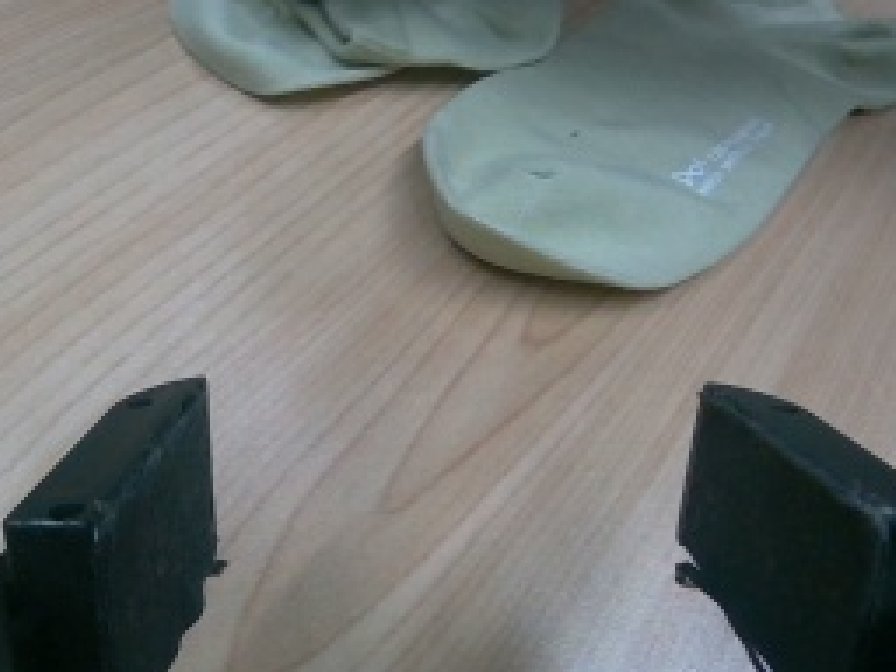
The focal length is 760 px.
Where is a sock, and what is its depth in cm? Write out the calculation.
Location: (281, 40)
Edges: (180, 42), (554, 42)
Size in the image = 554 - 180 = 374 px
Actual size: about 10.7 cm
Distance = focal length * actual size / size in the image = 760 * 10.7 / 374 = 21.7 cm
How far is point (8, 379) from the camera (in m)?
0.14
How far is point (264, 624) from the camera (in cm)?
12.0
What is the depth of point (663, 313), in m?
0.17
